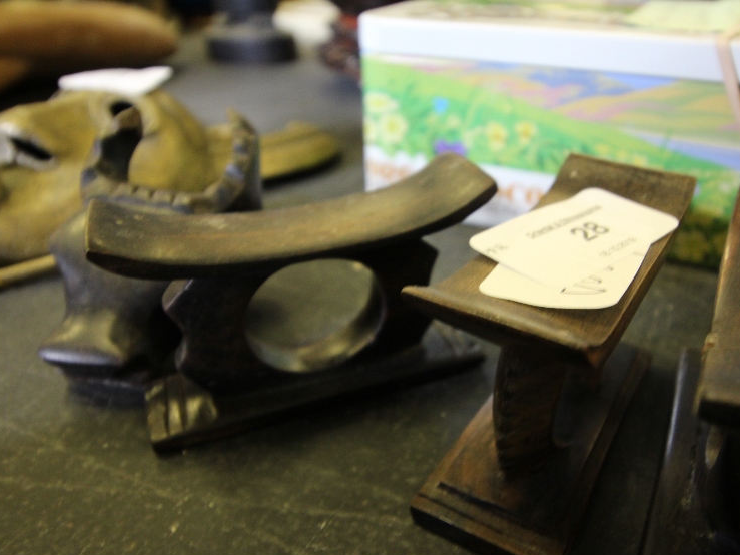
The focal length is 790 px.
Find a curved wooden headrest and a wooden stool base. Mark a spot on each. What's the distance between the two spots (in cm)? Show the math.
Curved wooden headrest: pixel (284, 226), depth ≈ 26.3 cm
Wooden stool base: pixel (296, 393), depth ≈ 28.8 cm
Difference across the image ≈ 5.7 cm
Depth difference = 28.8 − 26.3 = 2.5 cm
Total distance = √(difference across the image² + depth difference²) = √(5.7² + 2.5²) = 6.2 cm
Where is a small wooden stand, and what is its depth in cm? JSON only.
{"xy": [542, 396], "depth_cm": 23.2}
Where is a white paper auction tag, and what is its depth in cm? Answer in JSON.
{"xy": [574, 236], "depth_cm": 24.8}
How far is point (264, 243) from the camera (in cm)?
25.3
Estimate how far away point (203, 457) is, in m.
0.275
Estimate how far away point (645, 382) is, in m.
0.308
